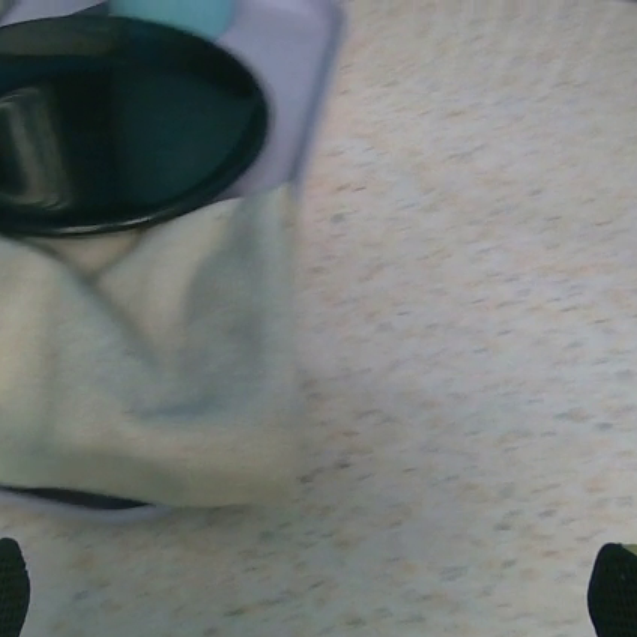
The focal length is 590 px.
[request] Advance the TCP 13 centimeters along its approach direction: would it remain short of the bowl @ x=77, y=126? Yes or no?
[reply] yes
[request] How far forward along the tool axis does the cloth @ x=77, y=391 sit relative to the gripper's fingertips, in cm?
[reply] 6.8 centimeters
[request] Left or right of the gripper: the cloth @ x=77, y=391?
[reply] left
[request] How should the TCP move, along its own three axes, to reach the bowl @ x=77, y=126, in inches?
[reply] left 3.8 inches, then up 1.9 inches, then forward 7.4 inches
